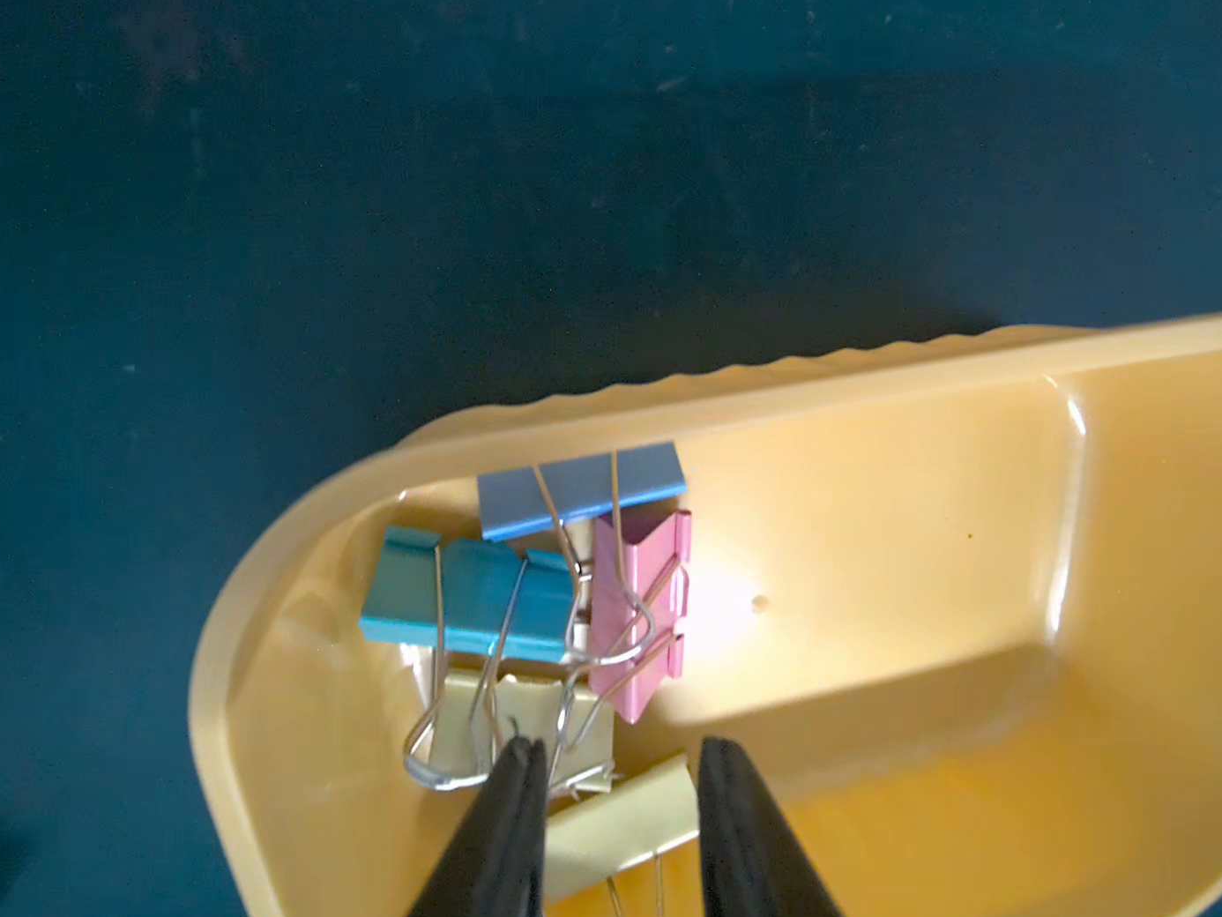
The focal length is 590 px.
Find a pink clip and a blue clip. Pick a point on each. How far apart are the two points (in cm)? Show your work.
Pink clip: pixel (661, 534), depth ≈ 15.5 cm
Blue clip: pixel (479, 568), depth ≈ 15.1 cm
Difference across the image ≈ 4.7 cm
Depth difference = 15.5 − 15.1 = 0.4 cm
Straight-line distance = √(difference across the image² + depth difference²) = √(4.7² + 0.4²) = 4.7 cm
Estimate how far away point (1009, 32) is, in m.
0.15
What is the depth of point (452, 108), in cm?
13.3
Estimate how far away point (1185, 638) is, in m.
0.16
